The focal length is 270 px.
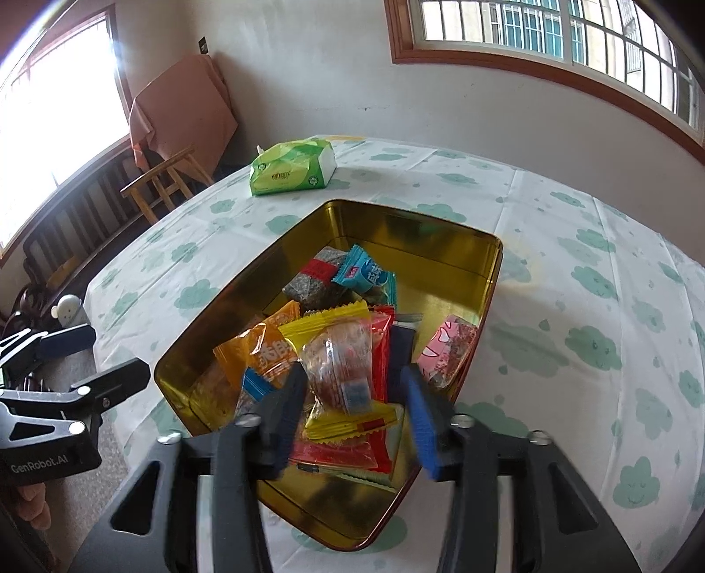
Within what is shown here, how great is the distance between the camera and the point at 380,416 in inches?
4.37

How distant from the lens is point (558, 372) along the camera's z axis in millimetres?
160

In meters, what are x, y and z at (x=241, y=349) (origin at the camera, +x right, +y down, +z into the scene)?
(-0.075, 0.034, 0.168)

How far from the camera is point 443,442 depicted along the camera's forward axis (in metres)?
0.067

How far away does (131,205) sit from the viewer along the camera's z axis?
1.594m

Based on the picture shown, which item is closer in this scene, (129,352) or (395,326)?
(395,326)

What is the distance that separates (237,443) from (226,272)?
26.5cm

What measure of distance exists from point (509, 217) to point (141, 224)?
2.427 m

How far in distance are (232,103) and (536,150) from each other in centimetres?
219.6

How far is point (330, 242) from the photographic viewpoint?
28.5 centimetres

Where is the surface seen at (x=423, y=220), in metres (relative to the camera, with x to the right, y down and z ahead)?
(0.062, -0.069, 0.228)

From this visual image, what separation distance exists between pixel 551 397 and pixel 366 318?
0.503 ft

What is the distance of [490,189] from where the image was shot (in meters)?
0.349

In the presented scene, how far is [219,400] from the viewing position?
6.59 inches

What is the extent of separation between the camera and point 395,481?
0.125 metres

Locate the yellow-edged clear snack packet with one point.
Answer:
[342,362]

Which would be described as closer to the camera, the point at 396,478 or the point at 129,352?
the point at 396,478

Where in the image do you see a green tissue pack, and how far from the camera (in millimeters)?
(291, 170), 382 millimeters

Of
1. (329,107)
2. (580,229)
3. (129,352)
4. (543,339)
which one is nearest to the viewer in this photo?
(543,339)
